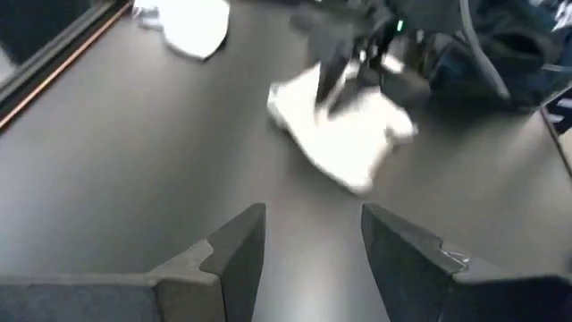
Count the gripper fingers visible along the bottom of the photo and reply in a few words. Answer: Two gripper fingers
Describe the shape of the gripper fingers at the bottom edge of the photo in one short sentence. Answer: They are angular and lean in towards each other, getting narrower at the top.
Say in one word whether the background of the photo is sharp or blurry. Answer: Blurry
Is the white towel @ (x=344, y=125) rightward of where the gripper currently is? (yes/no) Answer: yes
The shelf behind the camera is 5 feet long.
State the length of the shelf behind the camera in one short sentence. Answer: The shelf behind the camera is 5 feet long.
